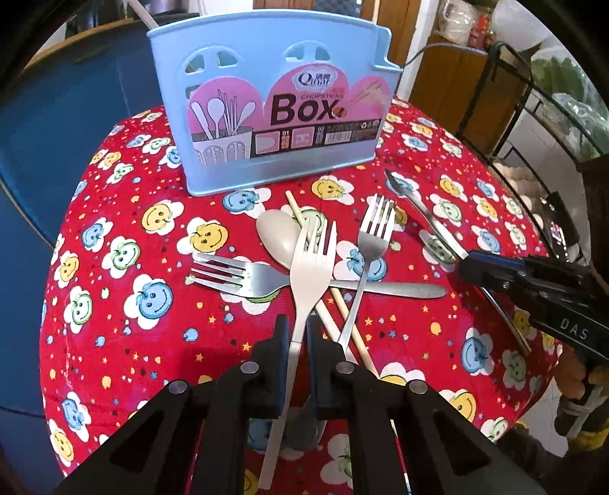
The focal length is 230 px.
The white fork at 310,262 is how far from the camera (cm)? Approximately 15.0 centimeters.
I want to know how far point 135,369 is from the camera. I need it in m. The depth is 0.107 meters.
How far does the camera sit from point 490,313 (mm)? I'd estimate 140 millimeters.
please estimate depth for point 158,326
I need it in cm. Around 12.4 centimeters.
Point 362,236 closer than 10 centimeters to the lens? Nope
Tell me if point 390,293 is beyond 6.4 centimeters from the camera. Yep
